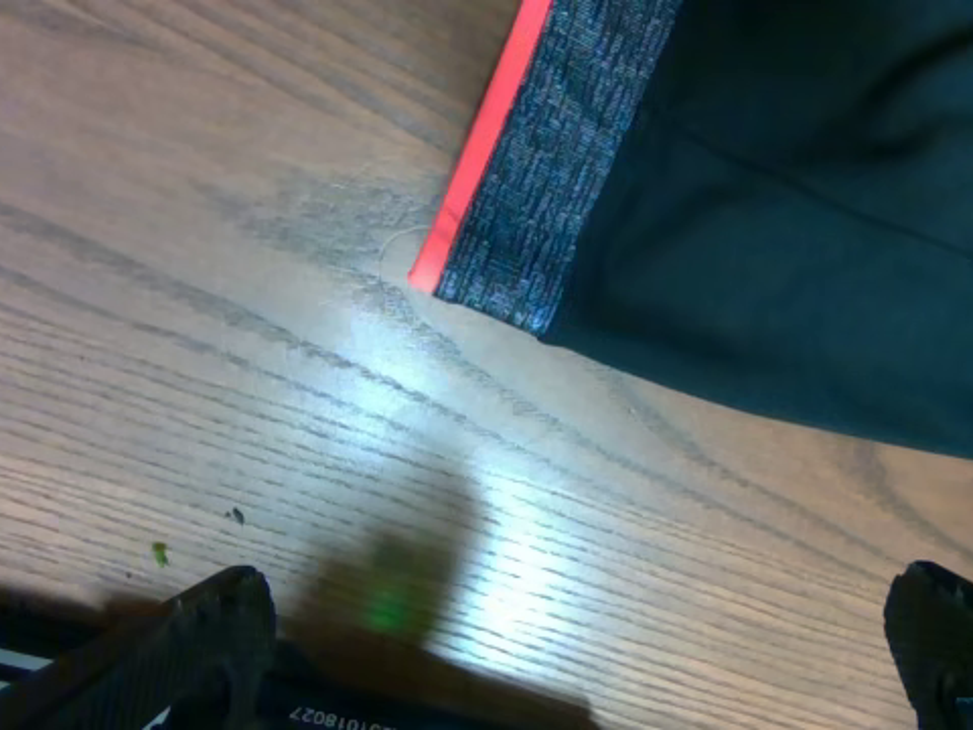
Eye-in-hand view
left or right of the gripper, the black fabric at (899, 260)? The answer is right.
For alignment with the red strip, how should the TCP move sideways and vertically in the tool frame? That's 37mm left and 28mm up.
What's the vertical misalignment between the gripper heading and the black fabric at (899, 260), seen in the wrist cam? A correction of 3mm up.
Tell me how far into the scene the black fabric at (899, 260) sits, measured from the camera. Its depth is about 233mm.
